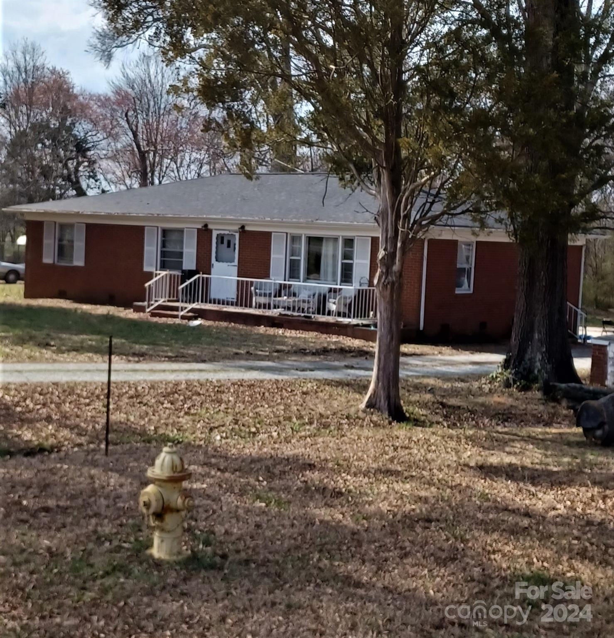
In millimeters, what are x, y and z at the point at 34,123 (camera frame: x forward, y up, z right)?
(44969, 9747, -13600)

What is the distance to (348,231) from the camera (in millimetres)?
21859

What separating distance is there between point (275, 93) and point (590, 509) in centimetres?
673

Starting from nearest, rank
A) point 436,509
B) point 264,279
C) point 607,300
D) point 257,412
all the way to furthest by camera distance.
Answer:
point 436,509
point 257,412
point 264,279
point 607,300

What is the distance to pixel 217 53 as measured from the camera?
1077 centimetres

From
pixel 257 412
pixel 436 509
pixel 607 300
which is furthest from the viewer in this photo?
pixel 607 300

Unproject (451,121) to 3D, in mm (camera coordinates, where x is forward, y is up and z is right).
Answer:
(9984, 2192, 1598)

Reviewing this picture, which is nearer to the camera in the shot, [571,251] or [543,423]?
[543,423]

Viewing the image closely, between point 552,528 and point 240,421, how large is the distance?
14.9 feet

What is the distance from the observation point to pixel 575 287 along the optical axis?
25.3 meters

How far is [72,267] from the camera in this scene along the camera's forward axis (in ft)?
89.8

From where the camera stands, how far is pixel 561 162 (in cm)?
1047

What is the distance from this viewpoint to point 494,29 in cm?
1037

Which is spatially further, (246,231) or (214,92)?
(246,231)

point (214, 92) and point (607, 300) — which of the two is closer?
point (214, 92)

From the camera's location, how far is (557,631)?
16.1 ft

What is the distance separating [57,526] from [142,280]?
2018cm

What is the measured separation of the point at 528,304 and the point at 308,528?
9290mm

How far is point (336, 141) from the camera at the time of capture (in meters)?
11.6

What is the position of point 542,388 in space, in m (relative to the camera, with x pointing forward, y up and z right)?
(14.32, -1.10, 3.74)

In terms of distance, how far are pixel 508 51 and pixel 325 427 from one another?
483 centimetres

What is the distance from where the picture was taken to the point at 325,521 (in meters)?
6.59

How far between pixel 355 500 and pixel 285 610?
7.97ft
